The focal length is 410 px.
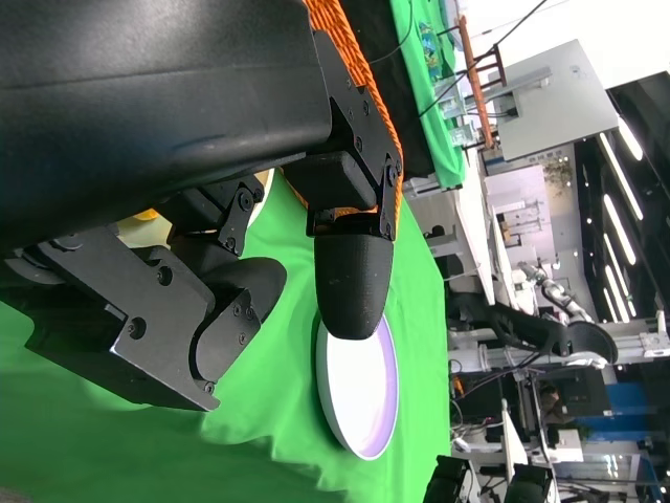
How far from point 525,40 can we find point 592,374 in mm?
2540

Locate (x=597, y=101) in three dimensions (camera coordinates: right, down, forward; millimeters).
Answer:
(847, -502, 1350)

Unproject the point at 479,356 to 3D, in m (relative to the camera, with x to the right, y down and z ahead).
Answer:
(0.923, 0.700, 2.751)

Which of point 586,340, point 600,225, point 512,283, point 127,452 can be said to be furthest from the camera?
point 600,225

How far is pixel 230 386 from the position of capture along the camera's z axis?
1.021 ft

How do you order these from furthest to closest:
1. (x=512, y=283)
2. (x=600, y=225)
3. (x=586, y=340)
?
(x=600, y=225) > (x=512, y=283) > (x=586, y=340)

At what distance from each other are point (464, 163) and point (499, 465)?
1.33 metres

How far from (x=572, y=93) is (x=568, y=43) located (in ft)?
1.01

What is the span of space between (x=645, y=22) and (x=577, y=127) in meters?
1.09

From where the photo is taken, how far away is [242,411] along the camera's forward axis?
318 millimetres

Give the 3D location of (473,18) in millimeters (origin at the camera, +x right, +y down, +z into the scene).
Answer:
(613, -1090, 1899)

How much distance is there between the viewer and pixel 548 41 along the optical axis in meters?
1.98

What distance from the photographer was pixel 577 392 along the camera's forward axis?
3184 millimetres

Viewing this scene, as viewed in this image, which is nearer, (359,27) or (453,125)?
(359,27)

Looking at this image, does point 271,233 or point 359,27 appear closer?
point 271,233

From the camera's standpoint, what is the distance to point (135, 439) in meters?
0.24

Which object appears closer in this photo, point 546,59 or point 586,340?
point 546,59

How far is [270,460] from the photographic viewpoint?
1.118ft

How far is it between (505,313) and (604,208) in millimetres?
3285

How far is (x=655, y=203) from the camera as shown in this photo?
4197mm

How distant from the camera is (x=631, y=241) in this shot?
426.8 centimetres

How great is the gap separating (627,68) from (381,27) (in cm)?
192.8

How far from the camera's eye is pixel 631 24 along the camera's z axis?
1.90 meters
